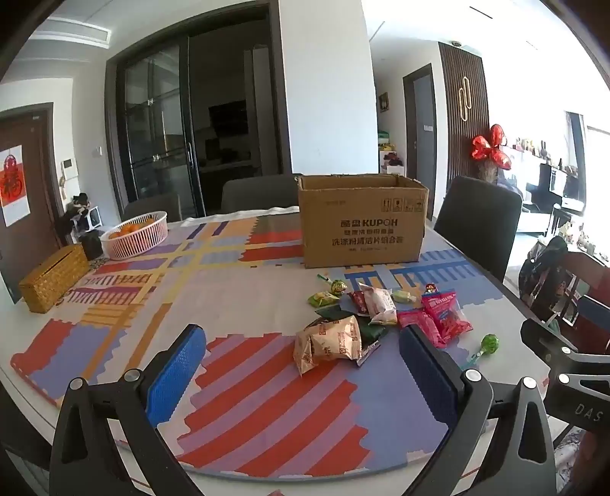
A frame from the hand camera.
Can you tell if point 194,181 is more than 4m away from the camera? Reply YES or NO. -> NO
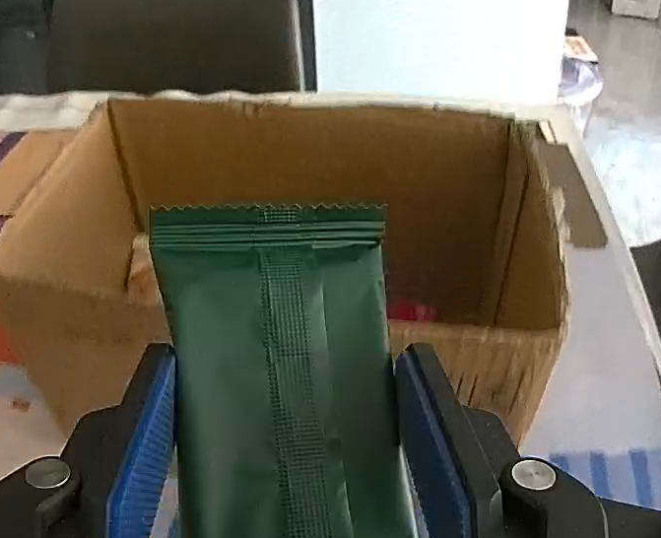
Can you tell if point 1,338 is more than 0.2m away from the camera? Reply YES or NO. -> YES
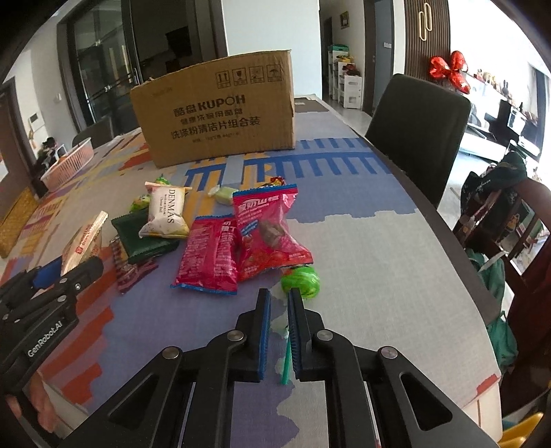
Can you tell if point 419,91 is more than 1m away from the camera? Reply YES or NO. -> NO
